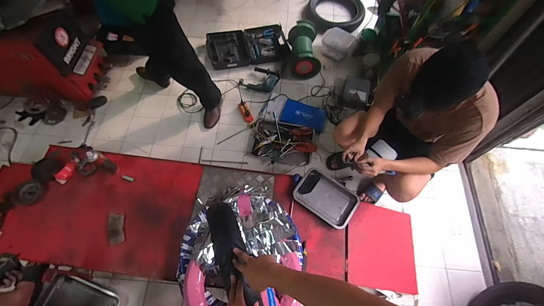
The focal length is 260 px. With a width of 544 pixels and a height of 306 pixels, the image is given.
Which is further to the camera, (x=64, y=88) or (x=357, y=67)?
(x=357, y=67)

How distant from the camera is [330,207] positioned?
1335 mm

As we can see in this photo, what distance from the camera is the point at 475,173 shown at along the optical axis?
5.218ft

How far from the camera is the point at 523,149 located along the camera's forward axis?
1.61 meters

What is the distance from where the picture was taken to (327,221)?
1308 mm

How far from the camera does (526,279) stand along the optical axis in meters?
1.34

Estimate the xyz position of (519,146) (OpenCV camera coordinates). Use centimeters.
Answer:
(152.4, -4.1, 162.3)

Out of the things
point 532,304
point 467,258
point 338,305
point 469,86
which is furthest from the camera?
point 467,258

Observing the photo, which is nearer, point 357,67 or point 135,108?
point 135,108

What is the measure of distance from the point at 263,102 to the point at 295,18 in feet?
2.71

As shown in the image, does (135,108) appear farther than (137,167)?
Yes

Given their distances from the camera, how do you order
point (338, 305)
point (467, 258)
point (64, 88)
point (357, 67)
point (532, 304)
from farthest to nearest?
point (357, 67)
point (64, 88)
point (467, 258)
point (532, 304)
point (338, 305)

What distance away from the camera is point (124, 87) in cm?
184.4

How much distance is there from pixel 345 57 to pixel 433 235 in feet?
4.27

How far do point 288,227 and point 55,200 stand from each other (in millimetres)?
1184

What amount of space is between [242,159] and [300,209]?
50.9 centimetres

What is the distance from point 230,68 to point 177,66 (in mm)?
616

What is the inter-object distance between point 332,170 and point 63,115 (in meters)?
1.77

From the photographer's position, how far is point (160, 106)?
1.76m

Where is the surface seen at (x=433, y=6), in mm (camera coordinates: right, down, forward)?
(720, -654, 1173)

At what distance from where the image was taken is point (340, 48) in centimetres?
188.8

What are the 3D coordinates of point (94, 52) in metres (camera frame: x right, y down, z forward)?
(-1.121, -0.636, 1.666)

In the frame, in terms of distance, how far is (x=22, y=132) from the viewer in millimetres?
1662
